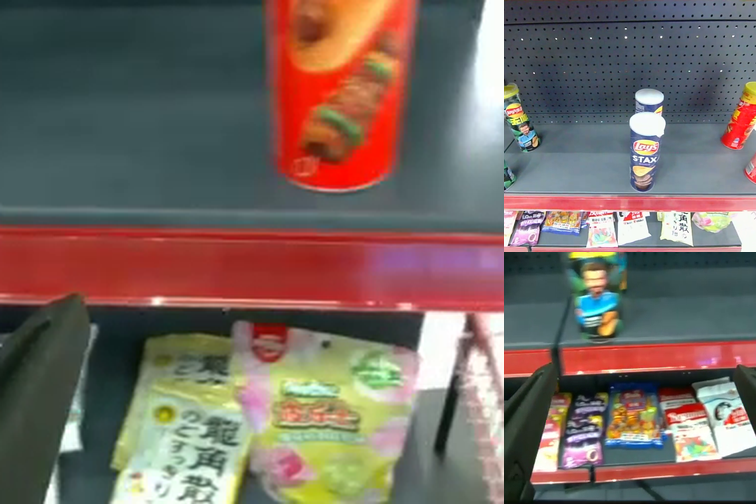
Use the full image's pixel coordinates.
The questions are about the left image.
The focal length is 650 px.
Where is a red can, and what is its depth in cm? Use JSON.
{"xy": [341, 83], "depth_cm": 29.5}
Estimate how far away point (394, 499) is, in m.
0.674
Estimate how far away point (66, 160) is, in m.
0.364
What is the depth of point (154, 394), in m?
0.731
